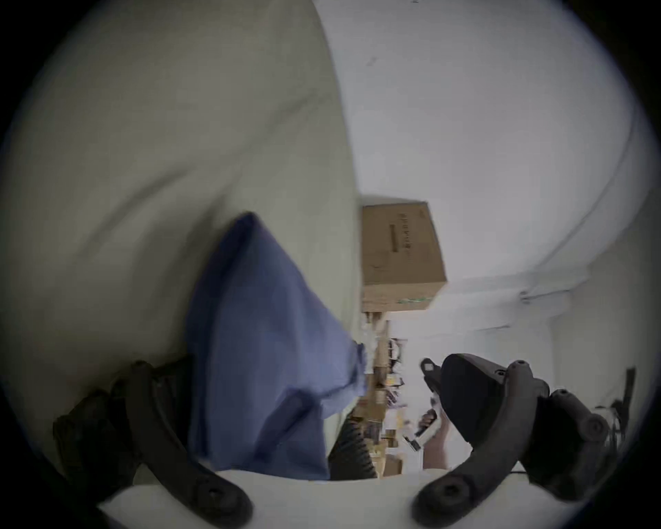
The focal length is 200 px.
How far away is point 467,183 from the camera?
1007 mm

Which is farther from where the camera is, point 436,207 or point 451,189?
point 436,207

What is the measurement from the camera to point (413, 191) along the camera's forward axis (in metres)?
1.16

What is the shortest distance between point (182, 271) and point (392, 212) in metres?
1.33

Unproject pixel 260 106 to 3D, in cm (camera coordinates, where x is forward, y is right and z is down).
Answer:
(11.1, -5.4, -12.2)

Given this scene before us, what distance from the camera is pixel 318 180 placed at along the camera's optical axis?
26.9 centimetres

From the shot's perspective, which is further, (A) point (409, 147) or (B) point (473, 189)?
(B) point (473, 189)

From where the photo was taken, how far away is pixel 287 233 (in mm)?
172

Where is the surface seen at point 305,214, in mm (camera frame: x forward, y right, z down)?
(220, -29, -59)

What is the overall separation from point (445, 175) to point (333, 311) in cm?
115.0

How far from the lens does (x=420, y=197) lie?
1200mm

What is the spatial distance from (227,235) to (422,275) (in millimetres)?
1059

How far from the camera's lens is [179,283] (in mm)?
66

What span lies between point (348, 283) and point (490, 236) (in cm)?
167.0

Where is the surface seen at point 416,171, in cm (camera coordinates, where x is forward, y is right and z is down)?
(102.3, 51.3, -56.5)

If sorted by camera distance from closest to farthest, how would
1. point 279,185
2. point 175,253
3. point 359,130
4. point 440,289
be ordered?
point 175,253, point 279,185, point 359,130, point 440,289

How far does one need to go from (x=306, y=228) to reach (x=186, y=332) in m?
0.17

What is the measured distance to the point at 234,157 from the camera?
95 mm

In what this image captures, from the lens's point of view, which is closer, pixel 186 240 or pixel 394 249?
pixel 186 240

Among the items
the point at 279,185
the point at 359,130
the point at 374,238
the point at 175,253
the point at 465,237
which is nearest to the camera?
the point at 175,253

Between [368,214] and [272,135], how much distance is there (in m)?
1.21

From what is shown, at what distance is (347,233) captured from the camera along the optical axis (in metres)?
0.56

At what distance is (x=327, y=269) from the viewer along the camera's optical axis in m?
0.33
